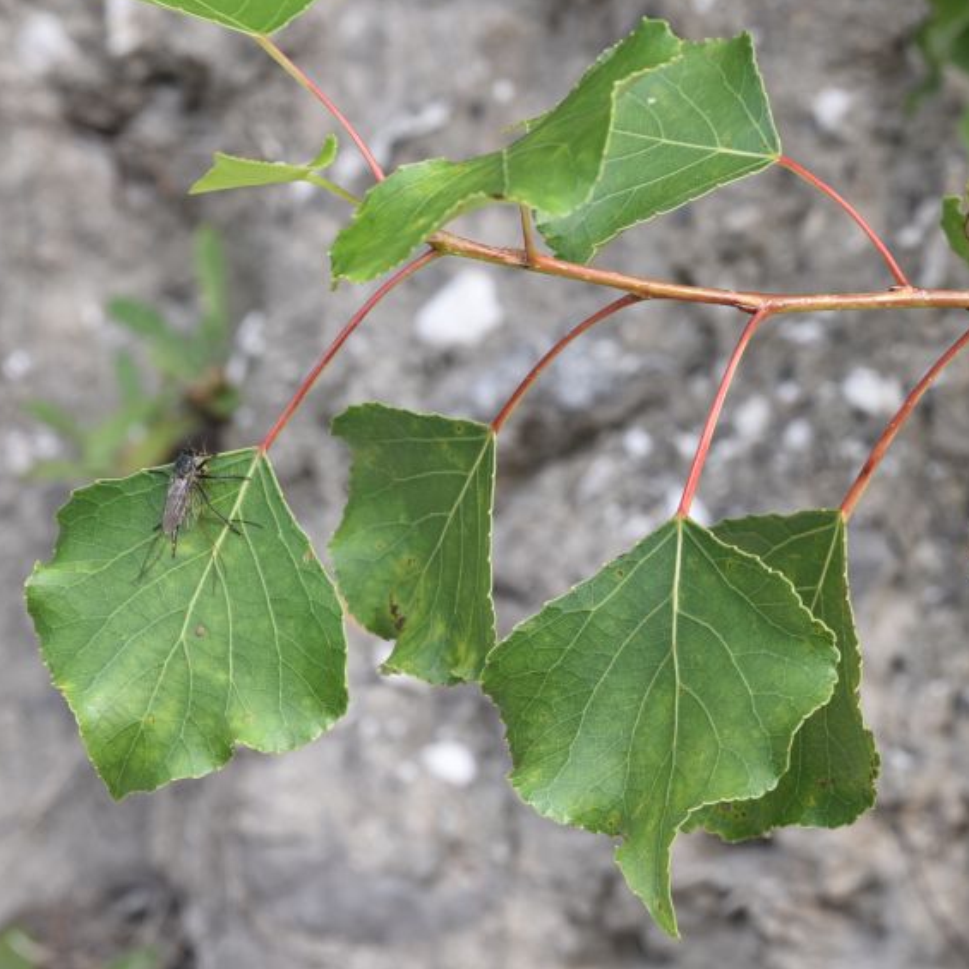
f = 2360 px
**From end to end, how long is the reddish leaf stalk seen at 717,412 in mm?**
39

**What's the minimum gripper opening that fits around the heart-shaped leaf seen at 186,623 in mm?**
50

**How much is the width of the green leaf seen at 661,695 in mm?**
56

